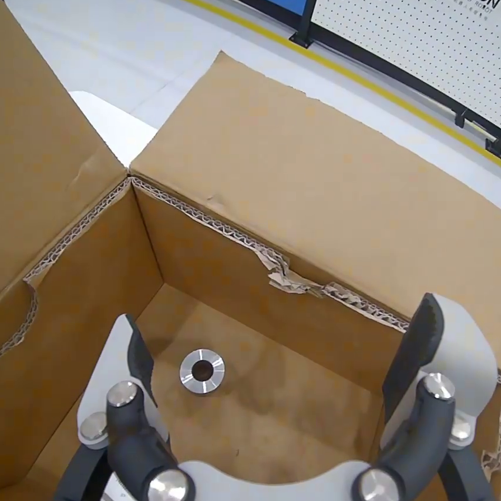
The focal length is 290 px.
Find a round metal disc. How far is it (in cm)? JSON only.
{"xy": [203, 368], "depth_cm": 29.7}
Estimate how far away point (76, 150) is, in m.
0.168
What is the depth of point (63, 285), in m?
0.187
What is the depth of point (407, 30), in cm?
160.9
